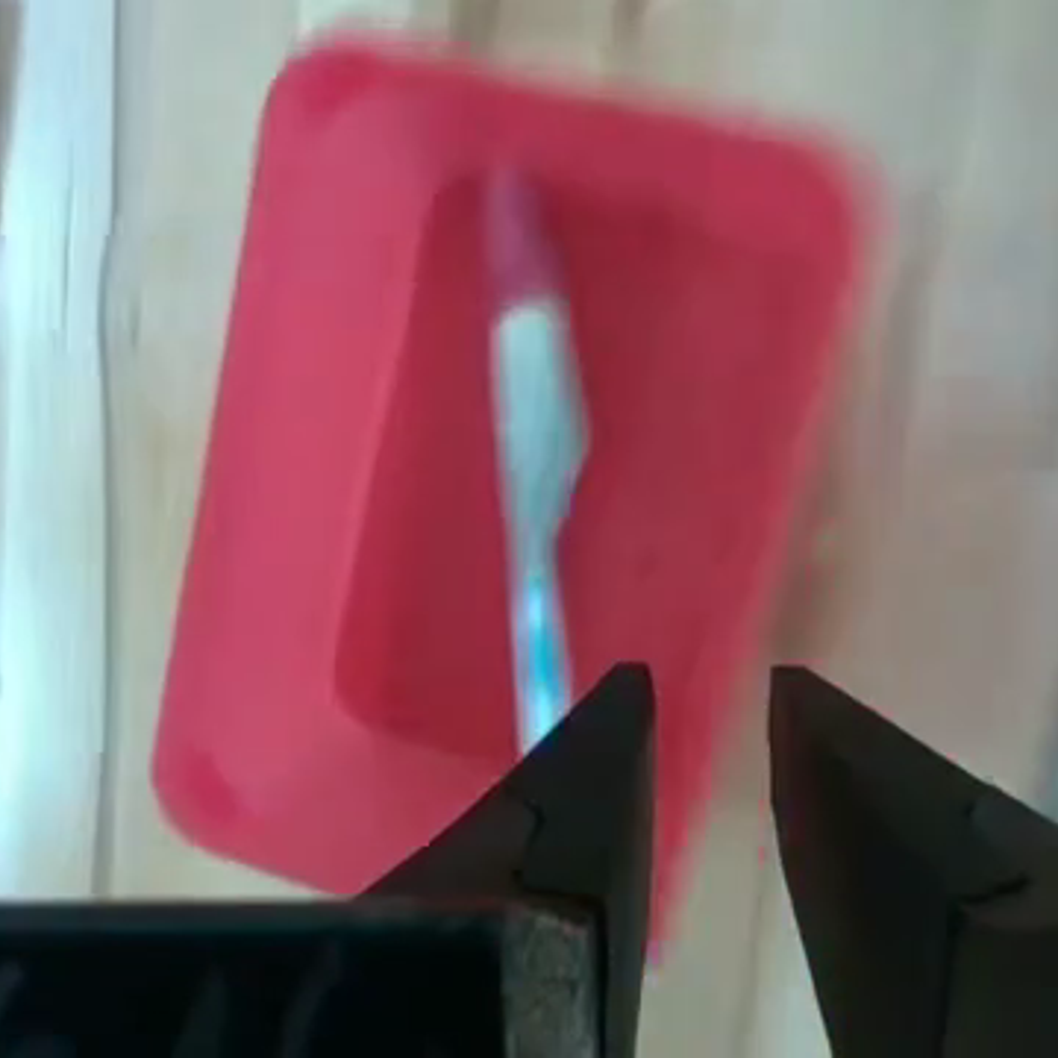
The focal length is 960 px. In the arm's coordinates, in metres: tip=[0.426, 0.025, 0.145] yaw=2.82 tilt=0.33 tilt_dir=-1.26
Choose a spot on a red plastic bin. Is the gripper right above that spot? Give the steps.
Red plastic bin: at (310, 530)
Going straight down, the gripper lands at: (776, 561)
Offset right in the image ~ -0.130 m
Offset up in the image ~ 0.007 m
Image right, in the arm's axes = (cos(yaw), sin(yaw)) = (cos(2.82), sin(2.82)) = (-0.949, 0.316)
Image up, in the arm's axes = (-sin(yaw), cos(yaw)) = (-0.316, -0.949)
Move = offset right * image right + offset up * image up = -0.130 * (-0.949, 0.316) + 0.007 * (-0.316, -0.949) = (0.121, -0.048) m
Target = tip + move = (0.426, 0.025) + (0.121, -0.048) = (0.547, -0.023) m
Length of the move = sqrt(0.121**2 + (-0.048)**2) = 0.130 m
Lined up (within 0.02 m)? 0.130 >= 0.02, so no
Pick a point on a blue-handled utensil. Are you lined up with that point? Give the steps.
Blue-handled utensil: at (533, 486)
Going straight down, the gripper lands at: (776, 561)
Offset right in the image ~ -0.059 m
Offset up in the image ~ 0.020 m
Image right, in the arm's axes = (cos(yaw), sin(yaw)) = (cos(2.82), sin(2.82)) = (-0.949, 0.316)
Image up, in the arm's axes = (-sin(yaw), cos(yaw)) = (-0.316, -0.949)
Move = offset right * image right + offset up * image up = -0.059 * (-0.949, 0.316) + 0.020 * (-0.316, -0.949) = (0.050, -0.038) m
Target = tip + move = (0.426, 0.025) + (0.050, -0.038) = (0.476, -0.013) m
Length of the move = sqrt(0.050**2 + (-0.038)**2) = 0.063 m
Lined up (within 0.02 m)? 0.063 >= 0.02, so no
